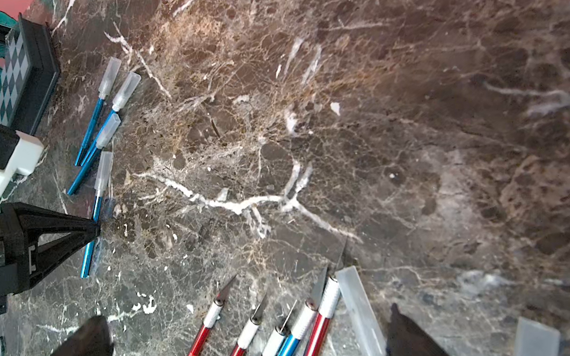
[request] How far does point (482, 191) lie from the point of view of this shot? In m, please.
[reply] It's roughly 0.150 m from the lens.
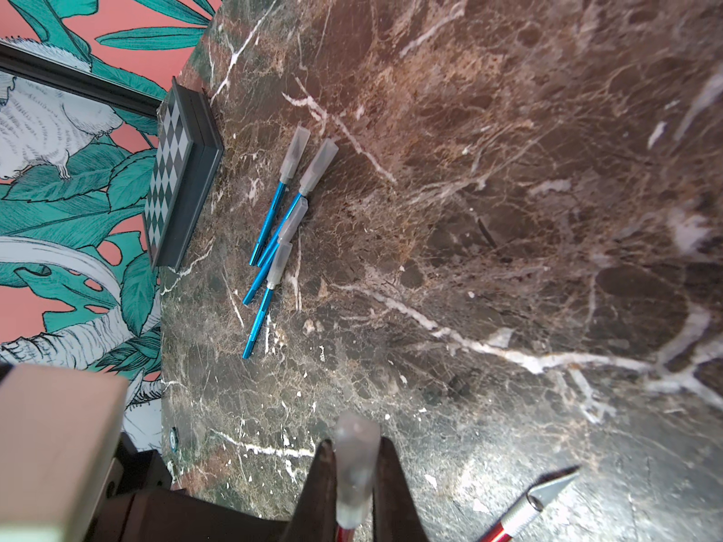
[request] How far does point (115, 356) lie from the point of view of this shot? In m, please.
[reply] It's roughly 0.584 m from the lens.
